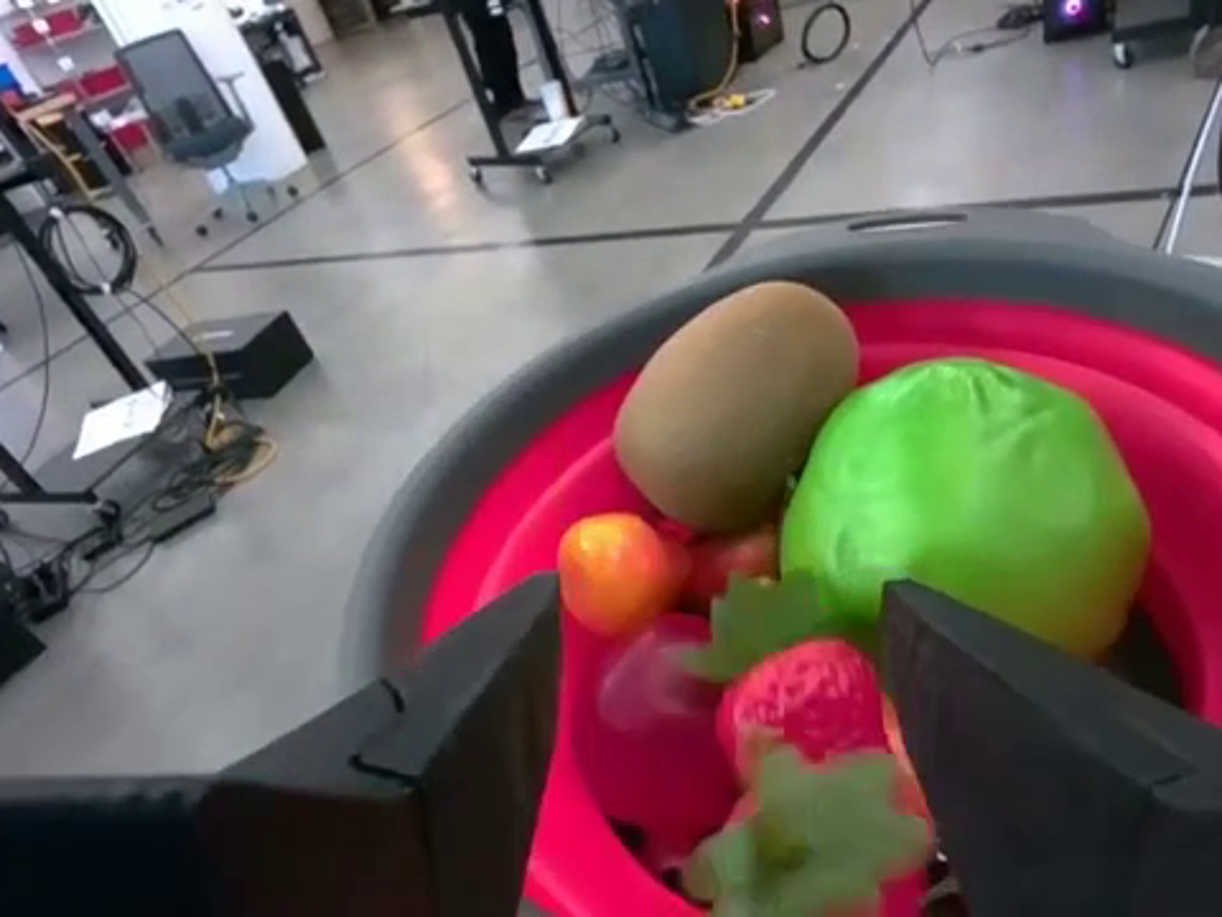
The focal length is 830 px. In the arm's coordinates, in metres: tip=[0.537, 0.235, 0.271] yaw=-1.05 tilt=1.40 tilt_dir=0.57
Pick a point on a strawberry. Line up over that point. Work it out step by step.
Strawberry: pixel (808, 714)
Where the gripper would land: (788, 808)
Offset right in the image: about 0.005 m
Offset up in the image: about 0.018 m
Image right, in the arm's axes = (cos(yaw), sin(yaw)) = (cos(-1.05), sin(-1.05)) = (0.498, -0.867)
Image up, in the arm's axes = (-sin(yaw), cos(yaw)) = (0.867, 0.498)
Move = offset right * image right + offset up * image up = 0.005 * (0.498, -0.867) + 0.018 * (0.867, 0.498) = (0.018, 0.005) m
Goal = tip + move = (0.537, 0.235) + (0.018, 0.005) = (0.555, 0.240) m
Length of the move = sqrt(0.018^2 + 0.005^2) = 0.019 m
Lined up before moving (within 0.02 m)? 0.019 < 0.02, so yes
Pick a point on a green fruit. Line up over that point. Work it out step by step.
Green fruit: pixel (976, 497)
Where the gripper would land: (788, 808)
Offset right in the image: about 0.046 m
Offset up in the image: about 0.048 m
Image right, in the arm's axes = (cos(yaw), sin(yaw)) = (cos(-1.05), sin(-1.05)) = (0.498, -0.867)
Image up, in the arm's axes = (-sin(yaw), cos(yaw)) = (0.867, 0.498)
Move = offset right * image right + offset up * image up = 0.046 * (0.498, -0.867) + 0.048 * (0.867, 0.498) = (0.065, -0.016) m
Goal = tip + move = (0.537, 0.235) + (0.065, -0.016) = (0.602, 0.219) m
Length of the move = sqrt(0.065^2 + (-0.016)^2) = 0.067 m
Lined up before moving (within 0.02 m)? 0.067 >= 0.02, so no
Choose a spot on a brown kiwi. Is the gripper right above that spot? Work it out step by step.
Brown kiwi: pixel (734, 396)
Where the gripper would land: (788, 808)
Offset right in the image: about 0.005 m (as if seen from straight overhead; perspective puts the point's pixel left of the landing spot)
Offset up in the image: about 0.096 m
Image right, in the arm's axes = (cos(yaw), sin(yaw)) = (cos(-1.05), sin(-1.05)) = (0.498, -0.867)
Image up, in the arm's axes = (-sin(yaw), cos(yaw)) = (0.867, 0.498)
Move = offset right * image right + offset up * image up = 0.005 * (0.498, -0.867) + 0.096 * (0.867, 0.498) = (0.086, 0.043) m
Goal = tip + move = (0.537, 0.235) + (0.086, 0.043) = (0.623, 0.278) m
Length of the move = sqrt(0.086^2 + 0.043^2) = 0.096 m
Lined up (within 0.02 m)? 0.096 >= 0.02, so no
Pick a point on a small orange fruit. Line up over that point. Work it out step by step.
Small orange fruit: pixel (622, 571)
Where the gripper would land: (788, 808)
Offset right in the image: about -0.030 m
Offset up in the image: about 0.072 m
Image right, in the arm's axes = (cos(yaw), sin(yaw)) = (cos(-1.05), sin(-1.05)) = (0.498, -0.867)
Image up, in the arm's axes = (-sin(yaw), cos(yaw)) = (0.867, 0.498)
Move = offset right * image right + offset up * image up = -0.030 * (0.498, -0.867) + 0.072 * (0.867, 0.498) = (0.047, 0.062) m
Goal = tip + move = (0.537, 0.235) + (0.047, 0.062) = (0.584, 0.297) m
Length of the move = sqrt(0.047^2 + 0.062^2) = 0.078 m
Lined up before moving (within 0.02 m)? 0.078 >= 0.02, so no
